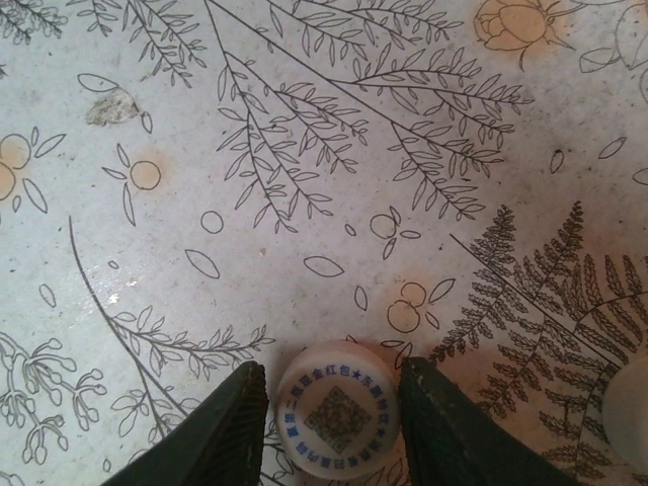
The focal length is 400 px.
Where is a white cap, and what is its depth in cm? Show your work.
Position in the image: (336, 410)
Edges: (275, 410), (398, 410)
Apparent span = 398 − 275 = 123 px
Actual span ≈ 2.9 cm
Distance from the camera = focal length × actual span / apparent span = 400 × 2.9 / 123 = 9.4 cm
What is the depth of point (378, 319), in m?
0.10
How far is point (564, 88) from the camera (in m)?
0.10
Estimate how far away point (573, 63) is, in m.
0.10
